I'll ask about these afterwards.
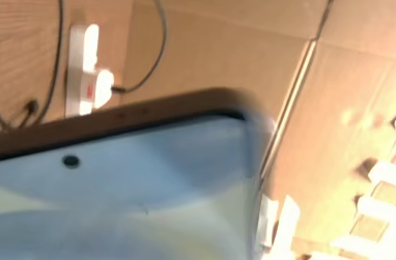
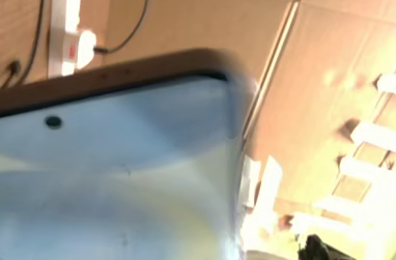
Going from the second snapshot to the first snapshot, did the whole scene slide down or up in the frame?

down

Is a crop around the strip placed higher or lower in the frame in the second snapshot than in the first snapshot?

higher

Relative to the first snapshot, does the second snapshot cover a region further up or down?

down

